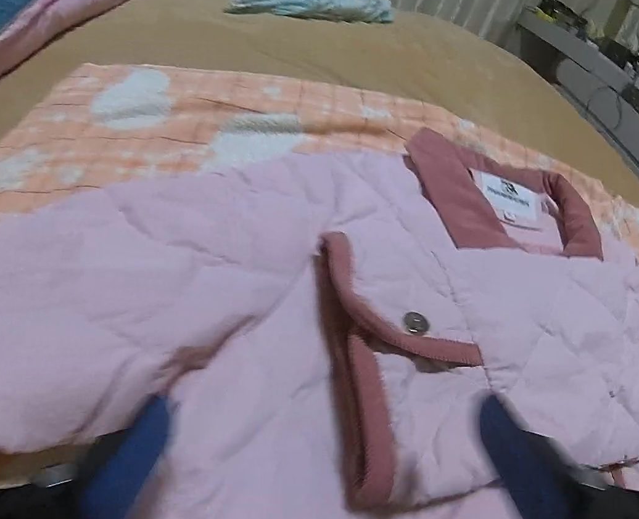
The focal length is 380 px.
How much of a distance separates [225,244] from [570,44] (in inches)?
94.72

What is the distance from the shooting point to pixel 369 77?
54.1cm

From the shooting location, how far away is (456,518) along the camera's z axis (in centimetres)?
14.6

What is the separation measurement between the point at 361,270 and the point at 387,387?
0.063m

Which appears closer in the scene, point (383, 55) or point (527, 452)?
point (527, 452)

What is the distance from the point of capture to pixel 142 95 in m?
0.372

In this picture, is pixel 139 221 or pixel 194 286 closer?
pixel 194 286

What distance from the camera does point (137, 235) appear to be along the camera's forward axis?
0.204 m

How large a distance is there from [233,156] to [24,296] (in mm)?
221

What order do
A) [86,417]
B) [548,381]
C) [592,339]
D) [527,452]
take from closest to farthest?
[527,452] < [86,417] < [548,381] < [592,339]

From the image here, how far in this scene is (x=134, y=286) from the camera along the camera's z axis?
174mm

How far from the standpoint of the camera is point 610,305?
0.208 m

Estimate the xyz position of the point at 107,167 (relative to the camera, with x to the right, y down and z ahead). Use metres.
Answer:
(-0.186, -0.084, 0.290)

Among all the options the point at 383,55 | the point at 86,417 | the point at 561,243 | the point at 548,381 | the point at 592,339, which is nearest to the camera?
the point at 86,417

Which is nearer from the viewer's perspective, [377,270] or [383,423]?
[383,423]

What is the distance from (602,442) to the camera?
0.520 ft

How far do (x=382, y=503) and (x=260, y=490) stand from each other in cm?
5.7

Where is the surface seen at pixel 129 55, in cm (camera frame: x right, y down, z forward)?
(-28.3, -31.5, 46.3)

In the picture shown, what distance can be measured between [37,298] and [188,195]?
0.119 meters

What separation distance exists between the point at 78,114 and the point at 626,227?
0.775 metres

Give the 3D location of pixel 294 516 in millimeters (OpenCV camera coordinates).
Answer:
(-11, 110, 136)

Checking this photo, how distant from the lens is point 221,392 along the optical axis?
16.0 cm

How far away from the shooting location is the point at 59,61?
434 mm
